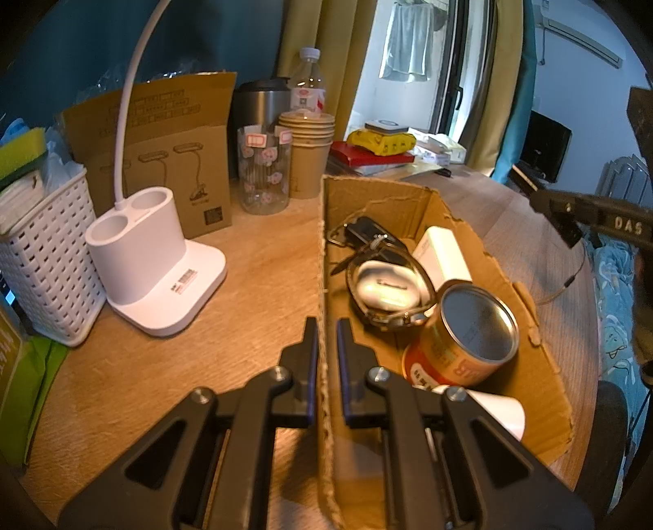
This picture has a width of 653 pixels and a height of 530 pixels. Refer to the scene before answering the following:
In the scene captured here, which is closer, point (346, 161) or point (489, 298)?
point (489, 298)

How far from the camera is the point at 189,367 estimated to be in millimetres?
142

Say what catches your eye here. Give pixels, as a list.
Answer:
- cardboard box wall (325,285)

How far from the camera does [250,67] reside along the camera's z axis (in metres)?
0.270

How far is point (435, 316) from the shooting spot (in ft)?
0.408

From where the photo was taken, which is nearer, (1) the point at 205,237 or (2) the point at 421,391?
(2) the point at 421,391

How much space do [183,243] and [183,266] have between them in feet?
0.082

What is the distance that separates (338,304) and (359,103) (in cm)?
242.9

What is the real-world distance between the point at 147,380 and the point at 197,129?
0.215 metres

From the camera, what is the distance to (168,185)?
20.2 cm

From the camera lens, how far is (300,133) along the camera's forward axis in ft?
0.907

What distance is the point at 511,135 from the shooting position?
0.784 metres

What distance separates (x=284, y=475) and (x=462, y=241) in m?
0.214

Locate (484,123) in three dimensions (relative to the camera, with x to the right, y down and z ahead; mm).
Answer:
(752, -663, 866)

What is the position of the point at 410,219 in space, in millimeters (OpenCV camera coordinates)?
(95, -49, 265)

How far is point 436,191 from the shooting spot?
239 millimetres

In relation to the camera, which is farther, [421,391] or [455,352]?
[455,352]

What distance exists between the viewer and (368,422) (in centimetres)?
6.6
